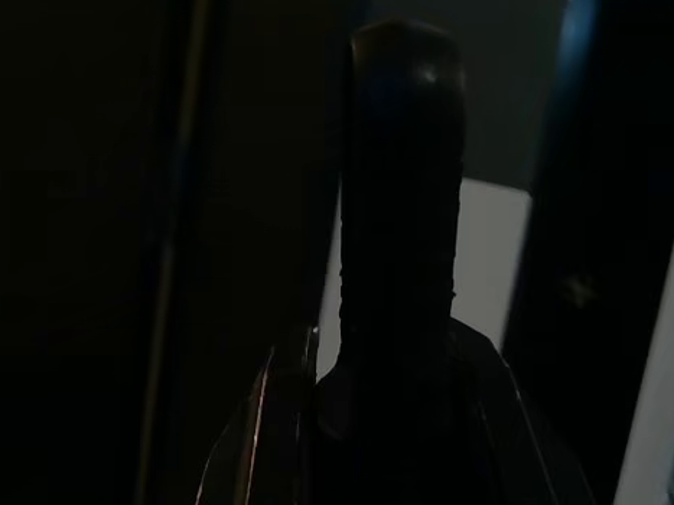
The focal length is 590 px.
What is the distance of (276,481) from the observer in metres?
0.071

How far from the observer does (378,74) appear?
0.070 meters

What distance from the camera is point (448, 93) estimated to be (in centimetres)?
7.0

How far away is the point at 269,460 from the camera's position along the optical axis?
0.240 feet

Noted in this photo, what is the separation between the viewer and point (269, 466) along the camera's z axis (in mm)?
72

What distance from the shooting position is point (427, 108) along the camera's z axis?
6.9 centimetres

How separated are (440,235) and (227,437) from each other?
0.039m

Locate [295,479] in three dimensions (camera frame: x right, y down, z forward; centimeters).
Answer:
(-0.5, 2.8, 7.2)

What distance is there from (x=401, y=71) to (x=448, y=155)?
0.038 ft

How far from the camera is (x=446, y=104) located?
0.229 ft

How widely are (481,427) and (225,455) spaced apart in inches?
1.28

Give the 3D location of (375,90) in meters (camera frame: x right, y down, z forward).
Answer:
(0.005, -0.020, 0.070)

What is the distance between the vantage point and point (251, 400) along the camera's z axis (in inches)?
3.28

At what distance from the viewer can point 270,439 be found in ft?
0.249

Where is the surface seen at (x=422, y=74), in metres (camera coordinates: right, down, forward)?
(0.010, -0.021, 0.069)

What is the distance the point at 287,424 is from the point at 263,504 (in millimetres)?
12
